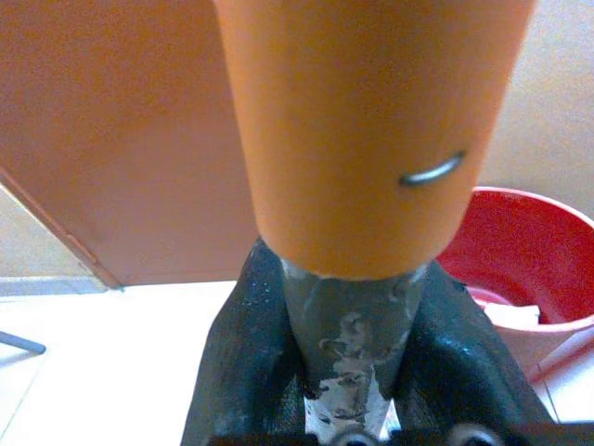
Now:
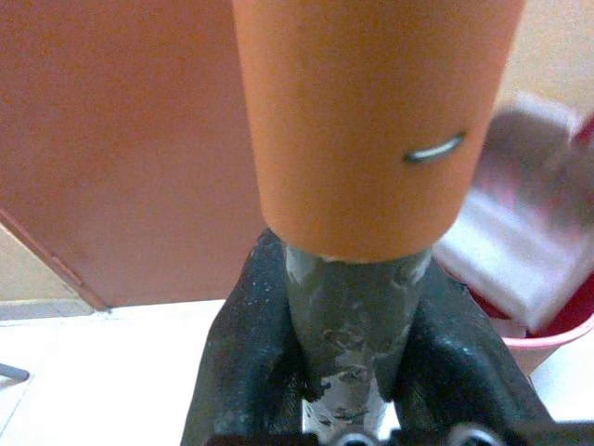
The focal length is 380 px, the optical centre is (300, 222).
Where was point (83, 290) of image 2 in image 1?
[97, 268]
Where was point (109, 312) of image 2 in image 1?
[122, 290]
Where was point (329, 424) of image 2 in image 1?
moved
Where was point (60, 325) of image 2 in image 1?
[74, 302]
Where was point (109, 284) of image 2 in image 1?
[123, 263]
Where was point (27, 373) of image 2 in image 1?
[43, 347]
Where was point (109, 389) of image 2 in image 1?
[123, 366]
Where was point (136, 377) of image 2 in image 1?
[149, 355]
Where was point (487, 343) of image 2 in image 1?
on the gripper
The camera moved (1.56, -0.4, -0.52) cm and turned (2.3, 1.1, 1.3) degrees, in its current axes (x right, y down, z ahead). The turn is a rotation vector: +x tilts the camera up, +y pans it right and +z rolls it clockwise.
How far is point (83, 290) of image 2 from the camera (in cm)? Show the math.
Match in image 1: (97, 268)
Lens distortion: small
Without the rotation = (97, 268) rotated by (-2.3, -1.1, -1.3) degrees = (88, 289)
Shift in x = 88 - 83 = 5 px, too small to triangulate
Estimated depth: about 96.6 cm
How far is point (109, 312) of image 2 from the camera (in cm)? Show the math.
Match in image 1: (122, 290)
Lens distortion: small
Without the rotation = (122, 290) rotated by (-2.3, -1.1, -1.3) degrees = (113, 311)
Shift in x = 113 - 109 = 4 px, too small to triangulate
Estimated depth: about 100.4 cm
